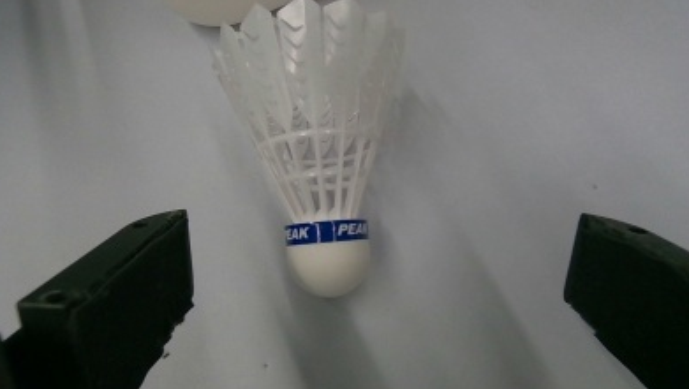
Point column 349, row 213 lies at roughly 11.1 cm from the camera.
The range from the camera to point column 497, row 41 is 15.6 cm.
Taking depth into account, point column 503, row 234 and point column 117, row 284 are 11.1 cm apart.
Given point column 184, row 333 and point column 296, row 2, the farther one from the lens is point column 184, row 333.
The distance from the camera to point column 503, row 234 is 12.7 cm.
In this image, the depth of point column 473, row 333 is roughly 11.7 cm.
